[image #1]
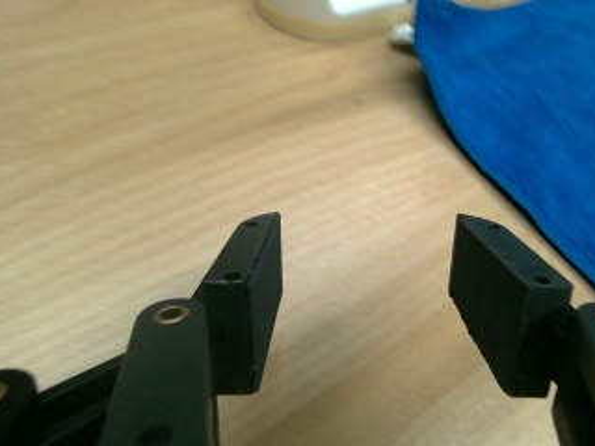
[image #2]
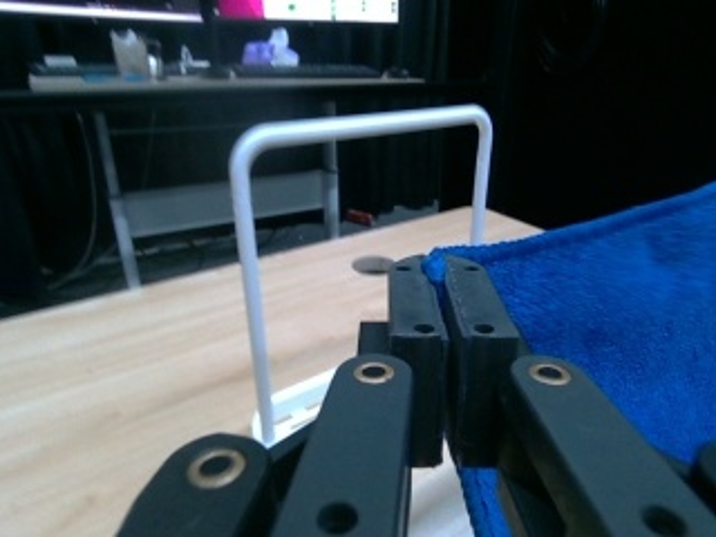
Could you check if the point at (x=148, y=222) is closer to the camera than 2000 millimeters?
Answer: yes
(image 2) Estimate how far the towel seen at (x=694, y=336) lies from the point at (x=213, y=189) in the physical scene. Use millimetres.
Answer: 1694 millimeters
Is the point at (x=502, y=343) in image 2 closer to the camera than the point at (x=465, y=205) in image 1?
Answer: yes
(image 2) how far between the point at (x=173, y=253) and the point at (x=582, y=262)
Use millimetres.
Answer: 2072 millimeters
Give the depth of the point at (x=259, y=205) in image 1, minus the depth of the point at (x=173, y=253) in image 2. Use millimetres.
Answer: -1908 millimeters
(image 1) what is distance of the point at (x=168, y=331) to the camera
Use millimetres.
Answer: 63 millimeters
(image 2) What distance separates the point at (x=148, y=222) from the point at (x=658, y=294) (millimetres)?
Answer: 1687 millimeters
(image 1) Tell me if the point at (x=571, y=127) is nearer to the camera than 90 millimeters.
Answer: no
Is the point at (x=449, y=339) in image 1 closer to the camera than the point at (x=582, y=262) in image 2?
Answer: yes
